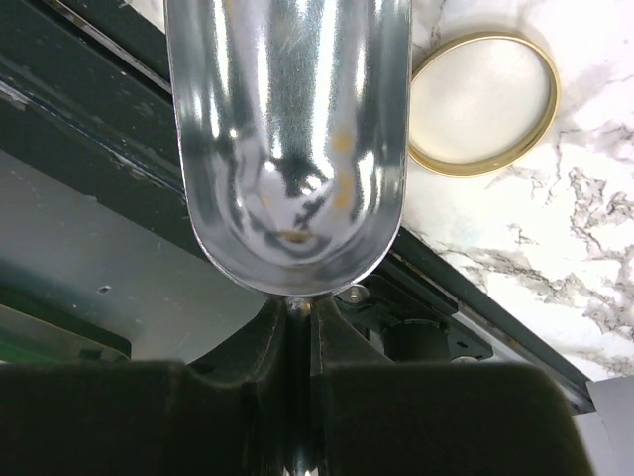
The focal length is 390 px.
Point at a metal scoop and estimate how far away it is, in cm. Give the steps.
Pixel: (291, 88)
Edges: (180, 148), (405, 148)
Size in the image = 405 − 180 = 225 px
Physical size ≈ 7.0 cm
Distance = focal length × physical size / size in the image = 390 × 7.0 / 225 = 12.1 cm
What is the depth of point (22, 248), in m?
0.376
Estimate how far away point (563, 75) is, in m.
0.207
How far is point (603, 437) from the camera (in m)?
0.482
